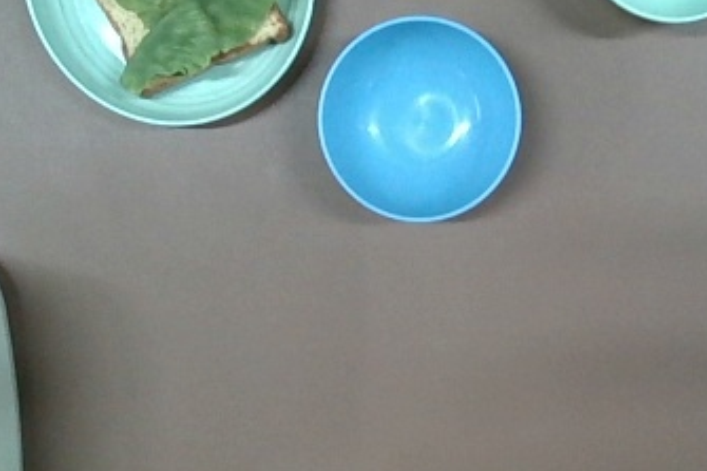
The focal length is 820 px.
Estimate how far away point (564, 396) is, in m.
0.641
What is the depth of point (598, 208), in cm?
61.2
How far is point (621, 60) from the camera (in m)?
0.591
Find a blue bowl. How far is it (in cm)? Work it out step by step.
Position in the image: (421, 108)
Opposite edges: (419, 17), (419, 220)
Size in pixels = 220 - 17 = 203 px
Actual size: about 13.4 cm
Distance from the camera = focal length * actual size / size in pixels = 820 * 13.4 / 203 = 54.1 cm
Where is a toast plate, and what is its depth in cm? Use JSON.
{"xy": [79, 39], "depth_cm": 57.2}
